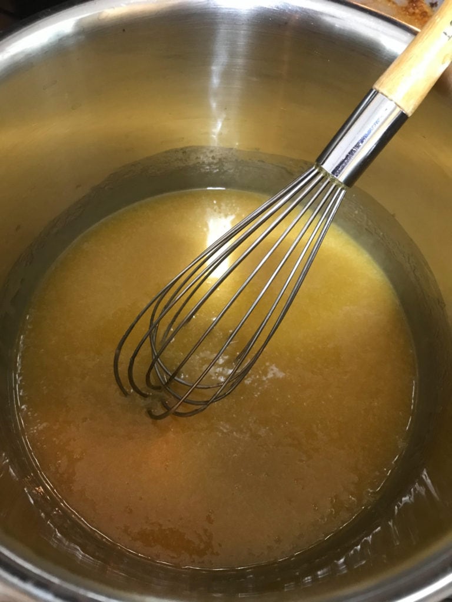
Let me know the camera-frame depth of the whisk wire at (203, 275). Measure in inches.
Approximately 14 inches.
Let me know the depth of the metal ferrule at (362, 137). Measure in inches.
Approximately 12 inches.
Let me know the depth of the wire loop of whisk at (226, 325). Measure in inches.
Approximately 16 inches.
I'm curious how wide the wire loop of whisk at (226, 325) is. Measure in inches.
Approximately 2 inches.
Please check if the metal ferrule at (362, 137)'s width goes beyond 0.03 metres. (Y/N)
N.
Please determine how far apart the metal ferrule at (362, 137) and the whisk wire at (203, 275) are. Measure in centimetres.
Approximately 9 centimetres.
